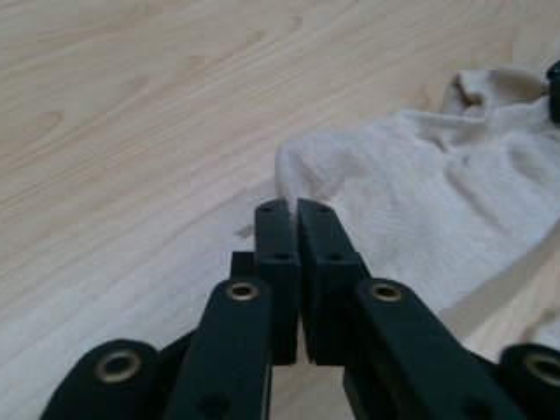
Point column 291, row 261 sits 7.8 centimeters from the camera.
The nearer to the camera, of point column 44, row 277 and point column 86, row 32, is point column 44, row 277.
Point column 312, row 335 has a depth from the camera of 8.0 centimeters.
